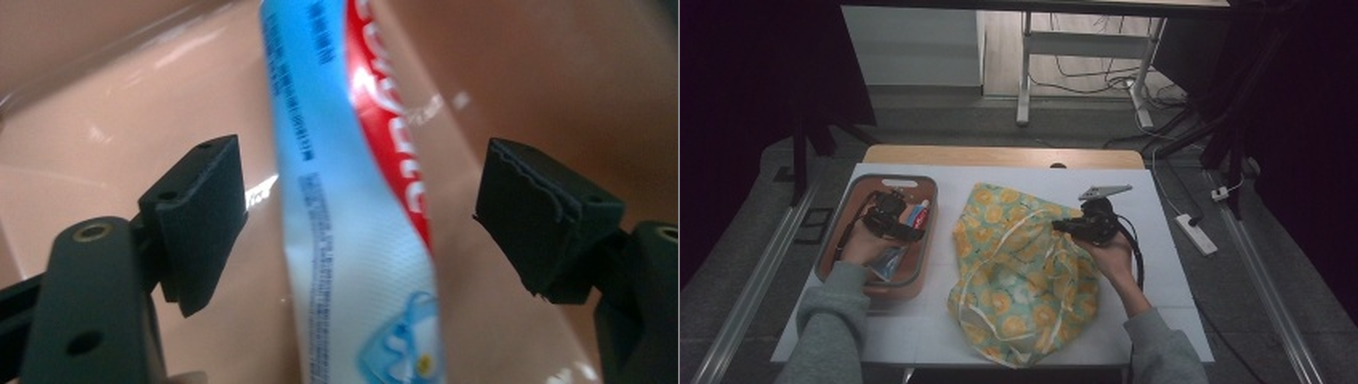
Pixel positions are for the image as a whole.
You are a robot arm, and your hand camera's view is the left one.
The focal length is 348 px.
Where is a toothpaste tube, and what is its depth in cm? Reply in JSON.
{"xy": [352, 240], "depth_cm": 10.0}
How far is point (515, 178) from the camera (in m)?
0.090
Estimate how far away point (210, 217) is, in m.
0.086
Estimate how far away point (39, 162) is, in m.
0.135
